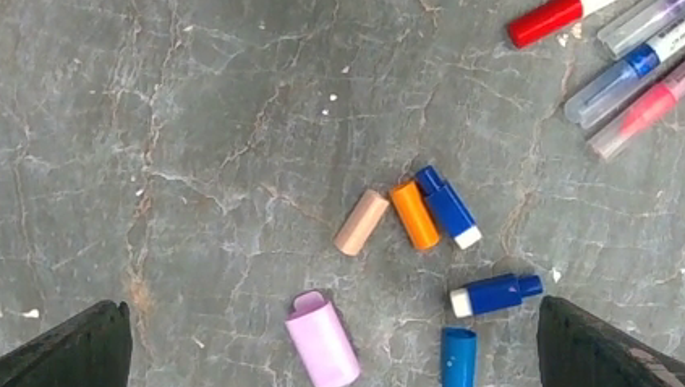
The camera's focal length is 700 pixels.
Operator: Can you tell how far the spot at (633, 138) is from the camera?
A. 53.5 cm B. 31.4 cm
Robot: B
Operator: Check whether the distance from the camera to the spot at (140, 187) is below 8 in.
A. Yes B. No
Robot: B
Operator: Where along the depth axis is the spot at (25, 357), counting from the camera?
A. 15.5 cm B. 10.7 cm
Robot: B
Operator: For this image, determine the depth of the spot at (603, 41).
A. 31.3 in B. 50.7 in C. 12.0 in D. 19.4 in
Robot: C
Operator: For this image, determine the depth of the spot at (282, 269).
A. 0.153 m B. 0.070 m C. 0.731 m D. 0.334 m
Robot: D
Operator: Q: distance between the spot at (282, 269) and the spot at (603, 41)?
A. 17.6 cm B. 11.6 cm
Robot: A
